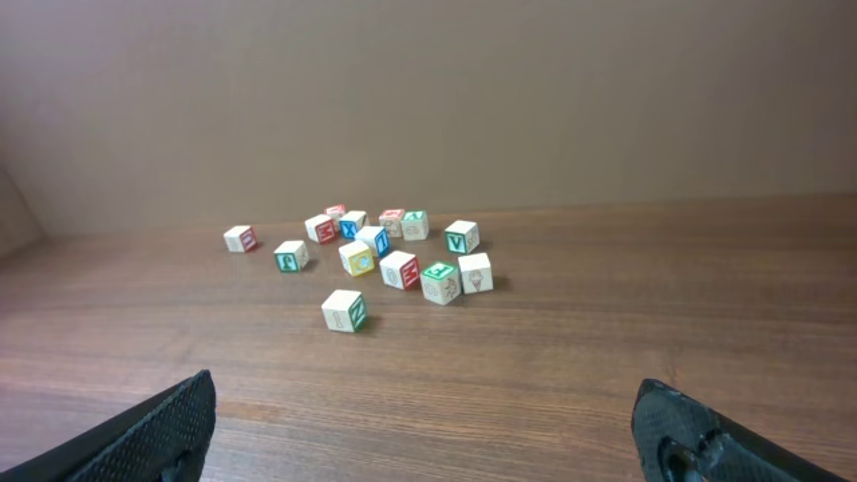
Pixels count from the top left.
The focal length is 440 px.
Question: the cat cube at (438, 279) how wide
A) 0.040 m
B) 0.129 m
C) 0.072 m
D) 0.231 m
Answer: A

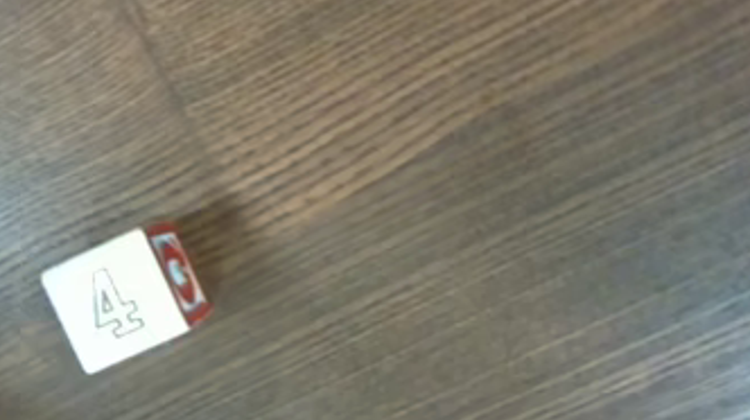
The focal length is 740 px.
Question: the cube at (125, 292) how wide
A) 0.037 m
B) 0.023 m
Answer: A

